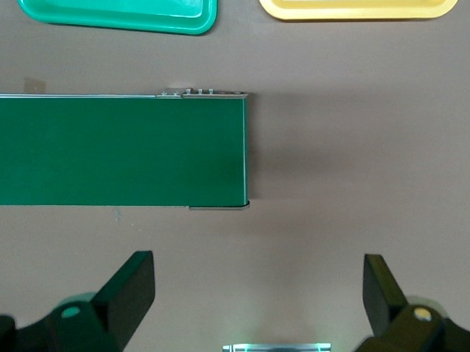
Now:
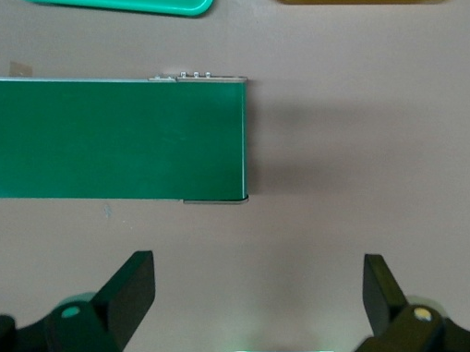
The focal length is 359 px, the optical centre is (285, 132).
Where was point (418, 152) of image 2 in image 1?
[409, 159]
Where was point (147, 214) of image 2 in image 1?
[154, 218]
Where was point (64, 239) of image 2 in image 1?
[76, 242]
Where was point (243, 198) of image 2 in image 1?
[244, 204]
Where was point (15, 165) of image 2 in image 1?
[32, 176]
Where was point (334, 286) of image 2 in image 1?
[330, 283]
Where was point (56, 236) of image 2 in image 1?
[70, 239]
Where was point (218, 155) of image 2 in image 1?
[221, 165]
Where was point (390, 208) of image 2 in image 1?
[382, 210]
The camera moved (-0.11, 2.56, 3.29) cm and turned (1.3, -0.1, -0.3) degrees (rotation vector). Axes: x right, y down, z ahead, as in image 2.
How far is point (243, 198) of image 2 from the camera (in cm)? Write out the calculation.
In image 1: (244, 204)
Lens distortion: small
With the camera's turn undone = (244, 204) rotated by (-1.3, 0.1, 0.3) degrees = (244, 212)
Parallax in y = 212 - 198 = 14 px
Pixels from centre = 212 - 132 = 80 px
Depth = (focal length · move down - pixels from centre · move ahead) / parallax = (359 · 2.56 - 80 · 3.29) / 14 = (919.04 - 263.2) / 14 = 655.84 / 14 = 46.8 cm
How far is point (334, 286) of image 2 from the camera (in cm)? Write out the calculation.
In image 1: (330, 283)
Lens distortion: small
With the camera's turn undone = (330, 283) rotated by (-1.3, 0.1, 0.3) degrees = (330, 293)
Parallax in y = 293 - 286 = 7 px, too small to triangulate
Depth ≈ 57.2 cm
